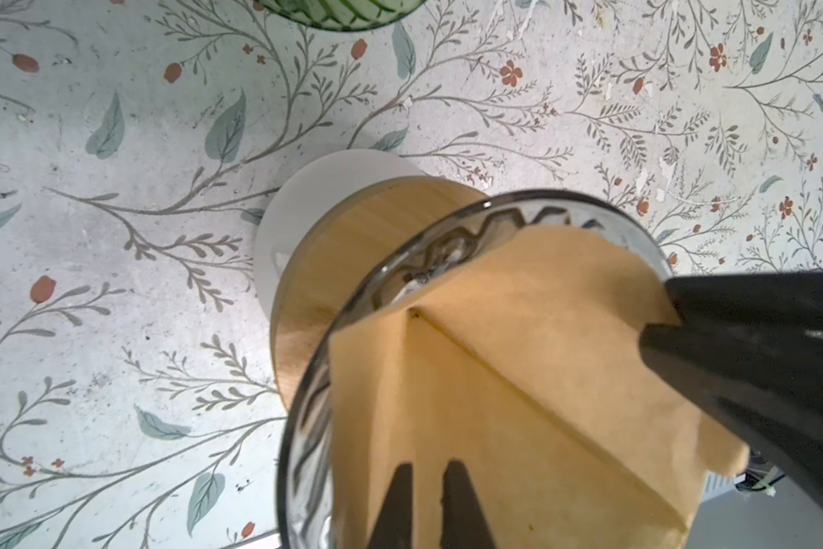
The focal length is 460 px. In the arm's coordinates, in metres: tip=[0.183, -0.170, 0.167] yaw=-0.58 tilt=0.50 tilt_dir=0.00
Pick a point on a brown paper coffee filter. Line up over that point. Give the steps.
Brown paper coffee filter: at (587, 481)
Going straight down, the gripper lands at: (295, 278)
Offset right in the picture ≈ 0.055 m
Offset up in the picture ≈ -0.022 m
Picture right, in the arm's axes = (cos(yaw), sin(yaw)) = (cos(-0.58), sin(-0.58)) = (0.836, -0.548)
Picture up, in the arm's axes = (-sin(yaw), cos(yaw)) = (0.548, 0.836)
Move = offset right × picture right + offset up × picture up = 0.055 × (0.836, -0.548) + (-0.022) × (0.548, 0.836) = (0.034, -0.049) m
New position = tip + move = (0.183, -0.170) + (0.034, -0.049) = (0.217, -0.219) m
Distance to move = √(0.034² + (-0.049)²) = 0.060 m
Lined up already (within 0.02 m)? 0.060 ≥ 0.02, so no
